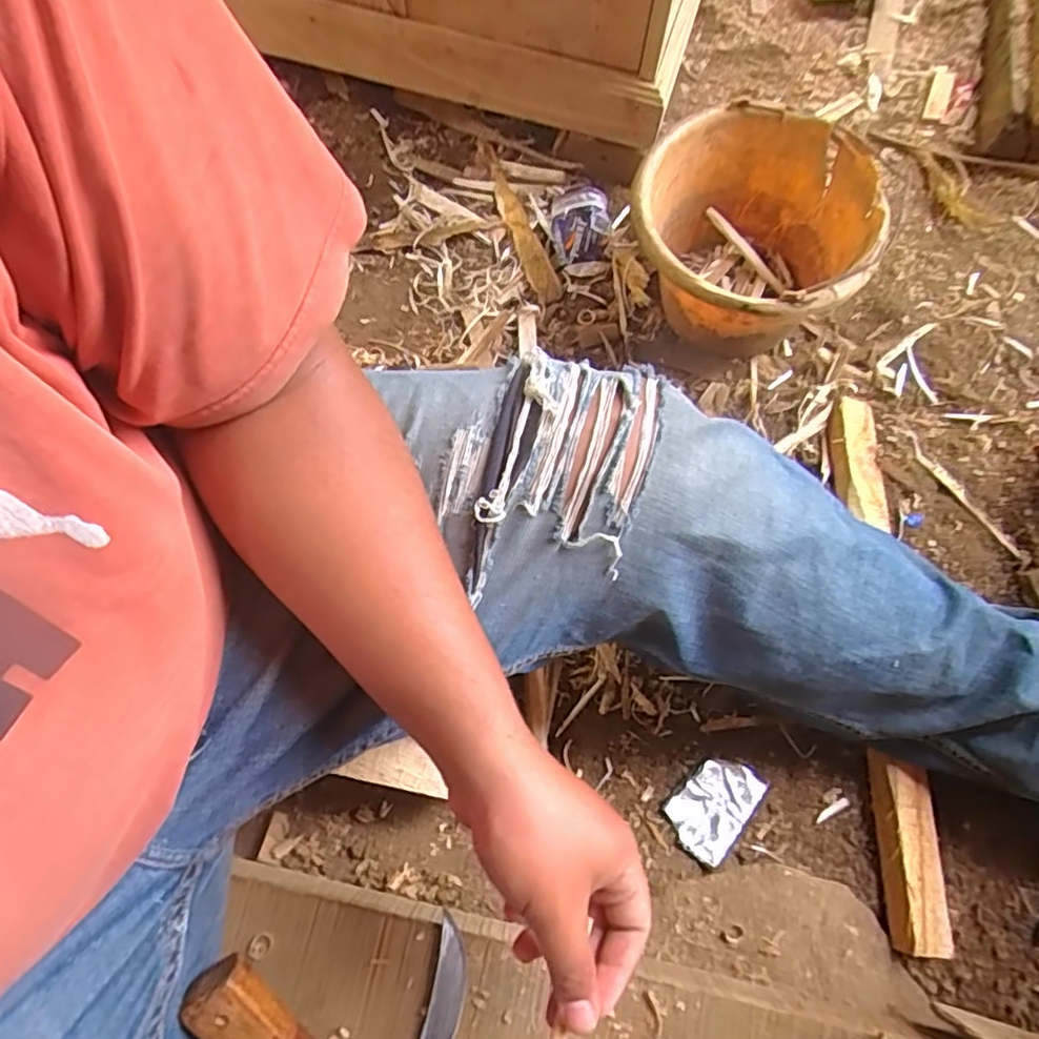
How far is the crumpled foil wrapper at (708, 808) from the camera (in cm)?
57.6
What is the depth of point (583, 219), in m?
0.772
